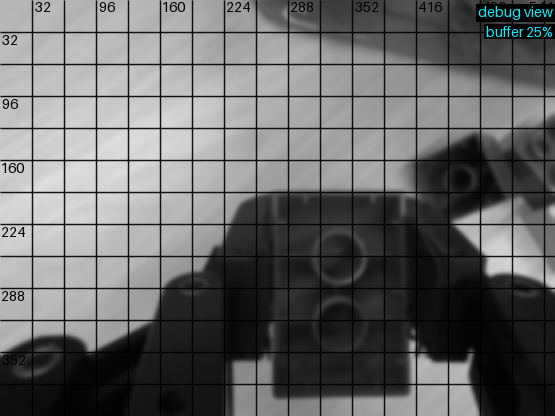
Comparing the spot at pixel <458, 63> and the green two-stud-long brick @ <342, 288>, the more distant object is the spot at pixel <458, 63>.
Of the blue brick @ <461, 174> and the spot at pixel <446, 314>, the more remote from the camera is the blue brick @ <461, 174>.
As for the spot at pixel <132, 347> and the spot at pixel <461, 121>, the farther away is the spot at pixel <461, 121>.
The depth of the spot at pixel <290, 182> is 7.1 inches.
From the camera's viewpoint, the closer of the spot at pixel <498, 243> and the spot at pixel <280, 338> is the spot at pixel <280, 338>.
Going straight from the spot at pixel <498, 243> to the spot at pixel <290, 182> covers 4.1 inches.
